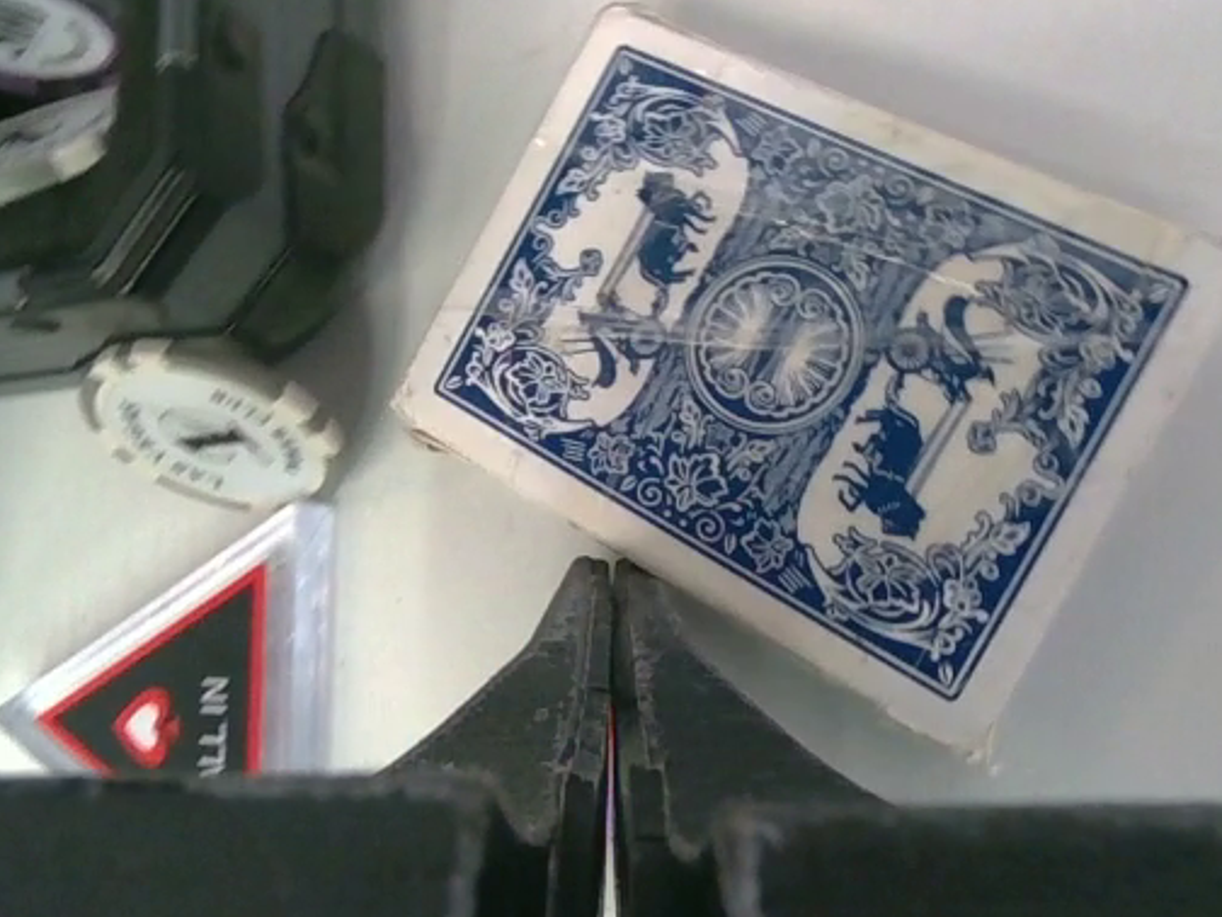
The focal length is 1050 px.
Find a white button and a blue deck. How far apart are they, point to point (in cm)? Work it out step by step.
White button: at (209, 416), depth ~ 15.4 cm
Blue deck: at (811, 350), depth ~ 13.0 cm
Offset across the image ~ 8.4 cm
Depth offset = 15.4 - 13.0 = 2.4 cm
Straight-line distance = sqrt(offset across the image**2 + depth offset**2) = sqrt(8.4**2 + 2.4**2) = 8.7 cm
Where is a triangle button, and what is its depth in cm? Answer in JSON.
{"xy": [170, 675], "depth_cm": 16.8}
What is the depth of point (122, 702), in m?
0.171
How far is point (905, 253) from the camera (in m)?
0.127
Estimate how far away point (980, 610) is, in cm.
12.0
